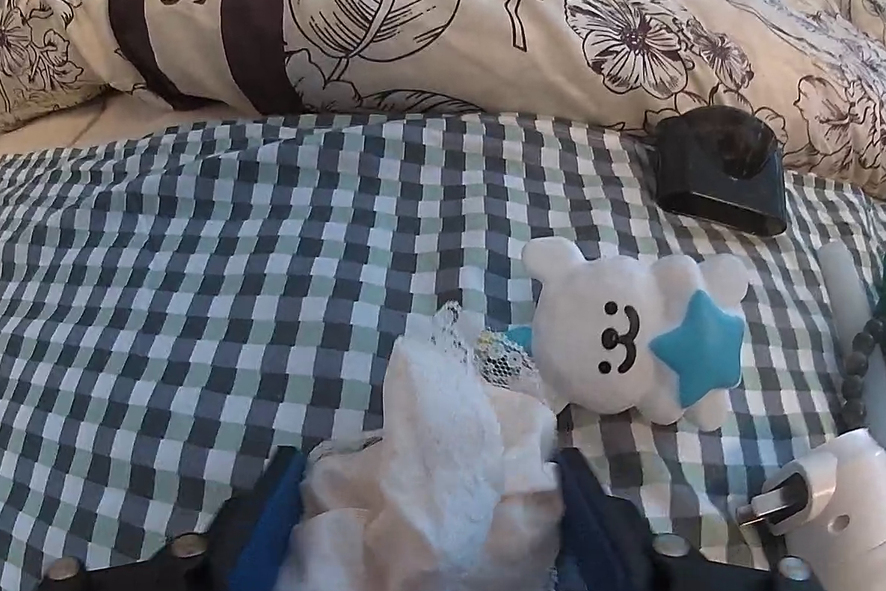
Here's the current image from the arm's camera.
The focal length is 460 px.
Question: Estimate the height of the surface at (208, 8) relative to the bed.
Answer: around 7.2 centimeters

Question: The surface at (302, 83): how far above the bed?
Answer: around 2.4 centimeters

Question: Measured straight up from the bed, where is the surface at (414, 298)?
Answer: around 0.0 centimeters

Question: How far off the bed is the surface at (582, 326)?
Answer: around 3.1 centimeters

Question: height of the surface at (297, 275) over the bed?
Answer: around 0.0 centimeters

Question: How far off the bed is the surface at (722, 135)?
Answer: around 3.7 centimeters

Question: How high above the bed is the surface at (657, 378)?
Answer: around 2.9 centimeters

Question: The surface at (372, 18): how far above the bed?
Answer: around 5.8 centimeters

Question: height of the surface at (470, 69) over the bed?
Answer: around 3.5 centimeters

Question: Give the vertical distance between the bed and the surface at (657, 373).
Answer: around 3.0 centimeters

